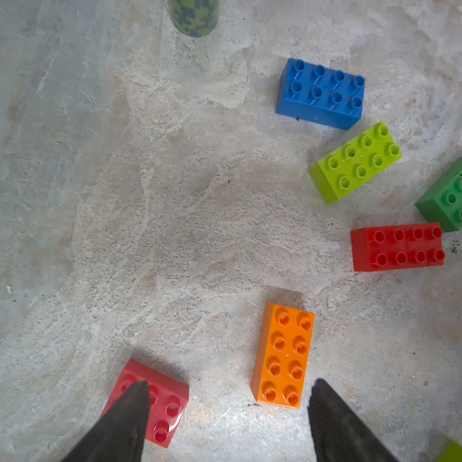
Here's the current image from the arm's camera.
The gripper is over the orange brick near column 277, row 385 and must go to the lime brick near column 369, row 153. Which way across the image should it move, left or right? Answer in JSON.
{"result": "right"}
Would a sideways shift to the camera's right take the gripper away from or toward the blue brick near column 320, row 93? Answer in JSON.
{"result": "toward"}
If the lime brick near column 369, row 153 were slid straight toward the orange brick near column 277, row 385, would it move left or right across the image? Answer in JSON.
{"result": "left"}
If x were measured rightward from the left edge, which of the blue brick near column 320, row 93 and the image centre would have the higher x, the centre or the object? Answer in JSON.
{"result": "the object"}
